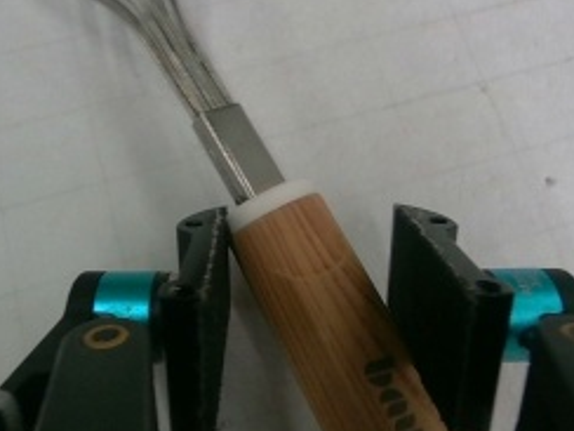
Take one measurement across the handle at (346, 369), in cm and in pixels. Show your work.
Real size ~ 1.8 cm
Opposite edges: (305, 393), (399, 340)
Size in pixels = sqrt((399 - 305)**2 + (393 - 340)**2) = 108 px
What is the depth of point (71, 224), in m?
0.112
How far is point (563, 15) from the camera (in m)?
0.129
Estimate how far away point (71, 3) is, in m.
0.126
